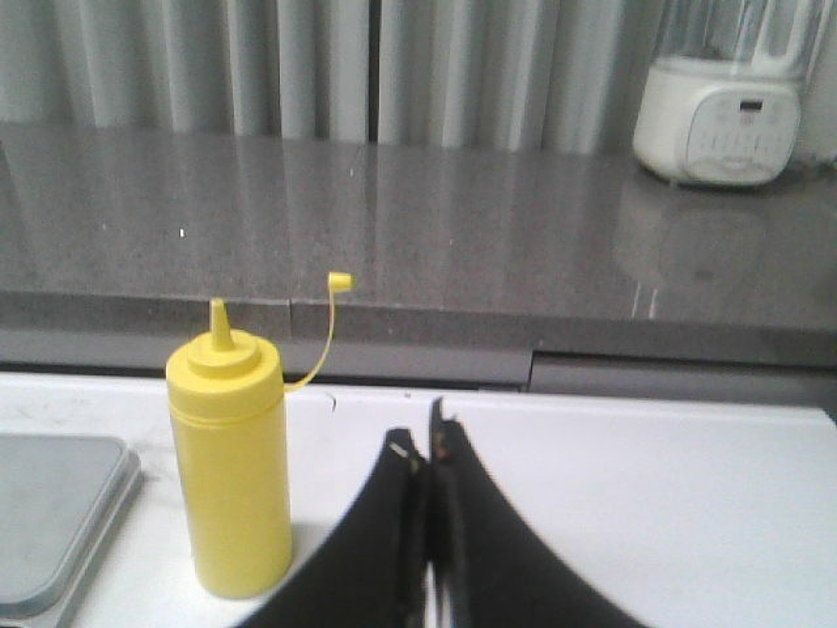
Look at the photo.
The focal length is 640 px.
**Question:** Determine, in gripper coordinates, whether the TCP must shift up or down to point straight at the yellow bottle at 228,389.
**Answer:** Down.

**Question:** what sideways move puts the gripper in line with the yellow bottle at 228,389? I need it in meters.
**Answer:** Left 0.101 meters.

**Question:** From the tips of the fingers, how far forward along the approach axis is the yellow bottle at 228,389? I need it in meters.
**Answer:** 0.198 meters.

